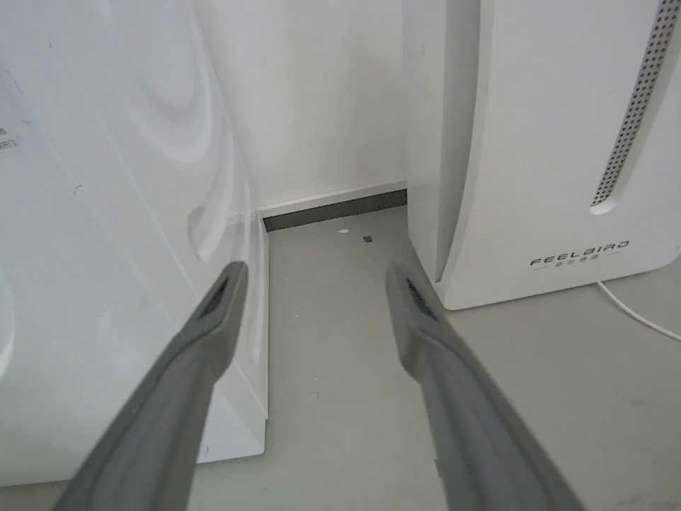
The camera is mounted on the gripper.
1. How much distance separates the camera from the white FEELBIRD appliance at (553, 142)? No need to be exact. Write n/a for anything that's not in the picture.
That's 38 cm.
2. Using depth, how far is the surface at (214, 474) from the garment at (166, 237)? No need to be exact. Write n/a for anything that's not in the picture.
n/a
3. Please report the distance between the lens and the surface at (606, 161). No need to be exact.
The surface at (606, 161) sits about 41 cm away.
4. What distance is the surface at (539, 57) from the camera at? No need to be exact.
Its depth is about 32 cm.
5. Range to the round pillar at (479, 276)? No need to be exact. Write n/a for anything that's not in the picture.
n/a
